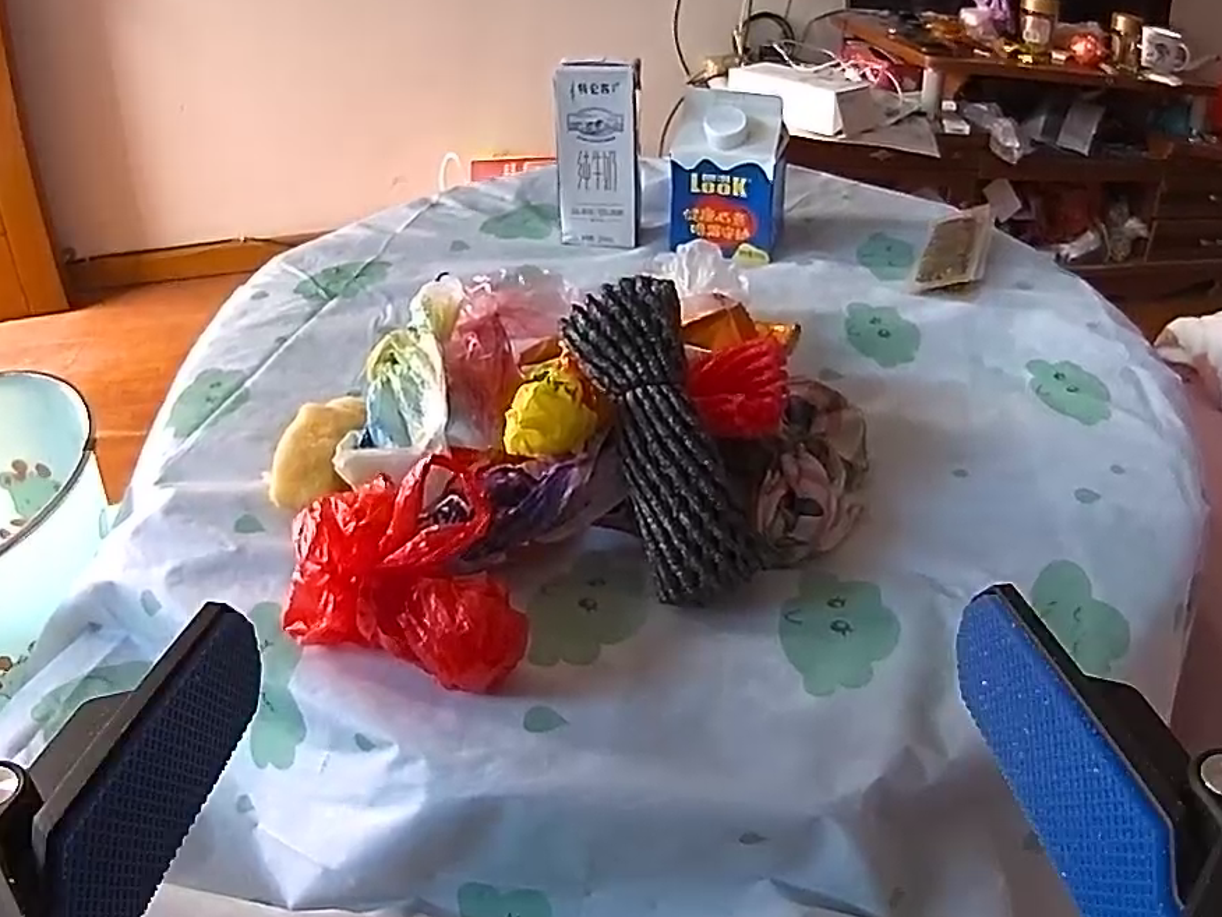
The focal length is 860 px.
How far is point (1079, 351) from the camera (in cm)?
46.1
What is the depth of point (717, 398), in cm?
33.6
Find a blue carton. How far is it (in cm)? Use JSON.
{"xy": [724, 193], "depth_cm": 57.9}
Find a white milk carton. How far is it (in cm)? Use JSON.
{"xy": [596, 154], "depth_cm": 58.6}
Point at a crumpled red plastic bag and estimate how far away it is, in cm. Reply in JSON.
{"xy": [396, 570], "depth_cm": 26.7}
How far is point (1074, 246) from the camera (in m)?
1.742
